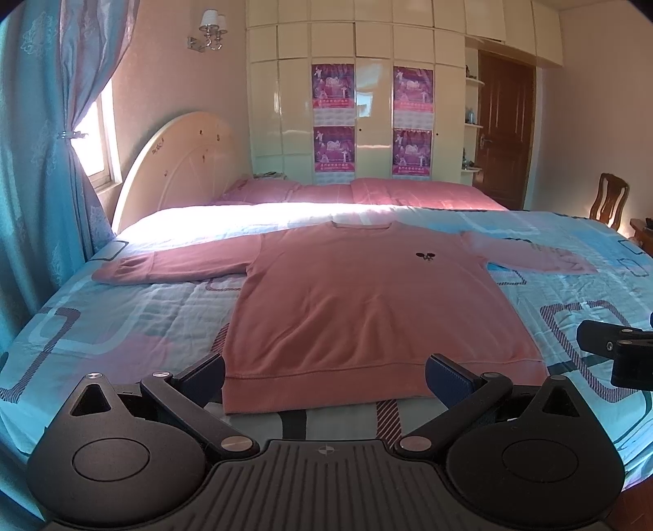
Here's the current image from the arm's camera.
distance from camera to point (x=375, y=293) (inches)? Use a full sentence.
From the look of it, point (x=375, y=293) is 20.6 in from the camera.

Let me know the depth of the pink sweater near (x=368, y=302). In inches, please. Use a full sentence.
The pink sweater near (x=368, y=302) has a depth from the camera of 19.7 in.

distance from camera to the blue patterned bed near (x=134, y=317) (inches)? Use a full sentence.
Along the camera's viewing axis, the blue patterned bed near (x=134, y=317) is 17.9 in out.

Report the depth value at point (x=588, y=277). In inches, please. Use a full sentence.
In camera coordinates, point (x=588, y=277) has a depth of 21.5 in.

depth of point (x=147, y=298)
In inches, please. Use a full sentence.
From the viewpoint of this photo, point (x=147, y=298) is 19.8 in away.

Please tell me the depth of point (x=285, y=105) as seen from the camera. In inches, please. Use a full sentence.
The range from the camera to point (x=285, y=105) is 97.5 in.

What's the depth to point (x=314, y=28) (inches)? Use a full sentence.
The camera sees point (x=314, y=28) at a depth of 81.0 in.

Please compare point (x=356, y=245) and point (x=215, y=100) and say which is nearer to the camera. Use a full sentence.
Weighing point (x=356, y=245) against point (x=215, y=100) for camera distance, the nearer is point (x=356, y=245).

